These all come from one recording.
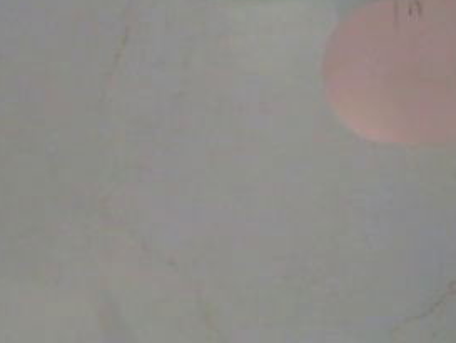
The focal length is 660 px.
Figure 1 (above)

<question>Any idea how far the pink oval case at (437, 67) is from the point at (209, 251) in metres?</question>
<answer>0.125 meters</answer>
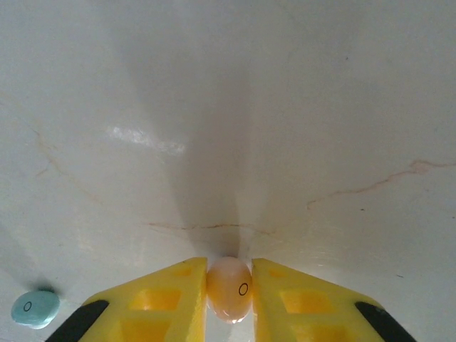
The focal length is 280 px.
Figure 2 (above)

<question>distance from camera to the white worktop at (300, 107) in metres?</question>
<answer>0.066 meters</answer>
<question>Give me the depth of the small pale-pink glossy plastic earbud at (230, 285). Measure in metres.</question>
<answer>0.083 meters</answer>
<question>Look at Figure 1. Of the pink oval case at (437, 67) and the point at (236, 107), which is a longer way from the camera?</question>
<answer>The point at (236, 107)</answer>
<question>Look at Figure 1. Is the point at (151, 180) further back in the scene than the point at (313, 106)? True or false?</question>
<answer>True</answer>
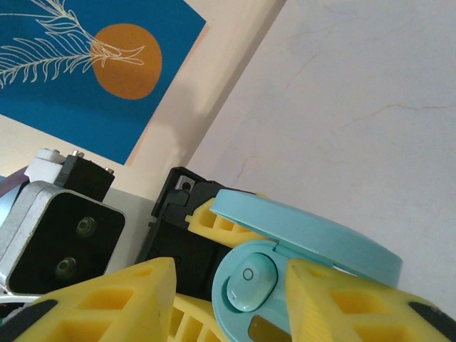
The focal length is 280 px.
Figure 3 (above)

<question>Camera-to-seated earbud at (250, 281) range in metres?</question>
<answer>0.100 meters</answer>
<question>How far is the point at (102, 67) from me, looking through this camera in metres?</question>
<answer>0.609 meters</answer>
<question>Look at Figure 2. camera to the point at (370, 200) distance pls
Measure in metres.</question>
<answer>0.076 meters</answer>
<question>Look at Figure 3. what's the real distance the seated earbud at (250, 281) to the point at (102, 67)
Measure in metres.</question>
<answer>0.638 meters</answer>
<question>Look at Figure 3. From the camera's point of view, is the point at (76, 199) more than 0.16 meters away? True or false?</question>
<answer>False</answer>
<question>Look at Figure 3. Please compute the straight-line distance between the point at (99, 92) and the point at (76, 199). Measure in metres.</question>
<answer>0.586 meters</answer>
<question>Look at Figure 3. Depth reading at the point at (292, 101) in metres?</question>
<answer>0.552 meters</answer>
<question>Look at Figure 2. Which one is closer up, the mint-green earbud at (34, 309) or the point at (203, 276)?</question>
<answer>The point at (203, 276)</answer>
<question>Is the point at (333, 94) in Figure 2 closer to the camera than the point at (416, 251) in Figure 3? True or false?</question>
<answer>True</answer>
